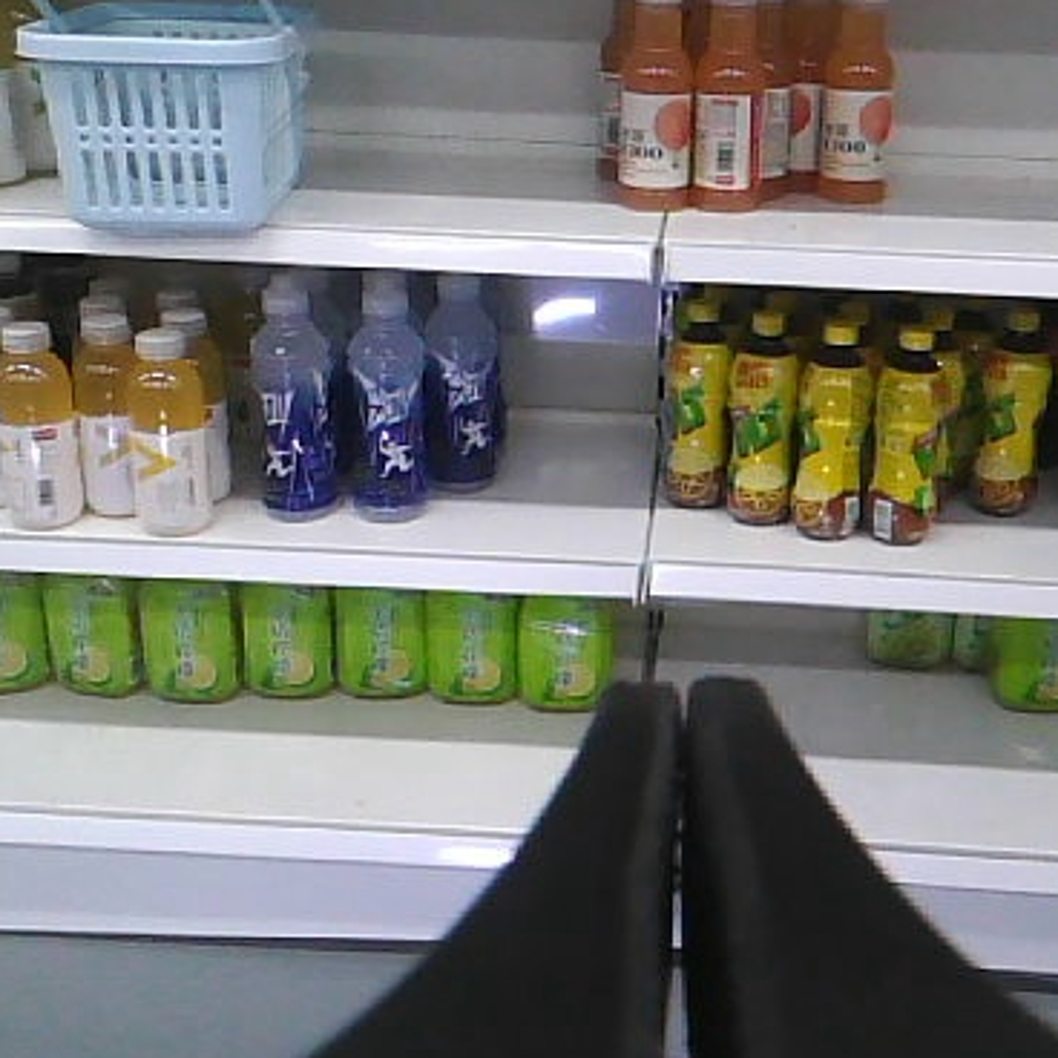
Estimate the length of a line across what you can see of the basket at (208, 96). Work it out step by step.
Physical size ~ 20.9 cm
Endpoints: (44, 96), (303, 96)
Apparent size = 303 - 44 = 259 px
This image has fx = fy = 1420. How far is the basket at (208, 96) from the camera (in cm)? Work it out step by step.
Distance = focal length * physical size / apparent size = 1420 * 20.9 / 259 = 114.6 cm
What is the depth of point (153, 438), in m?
1.272
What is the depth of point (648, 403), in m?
1.462
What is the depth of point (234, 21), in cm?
130.7
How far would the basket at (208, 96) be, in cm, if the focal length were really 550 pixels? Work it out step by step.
Distance = focal length * physical size / apparent size = 550 * 20.9 / 259 = 44.4 cm
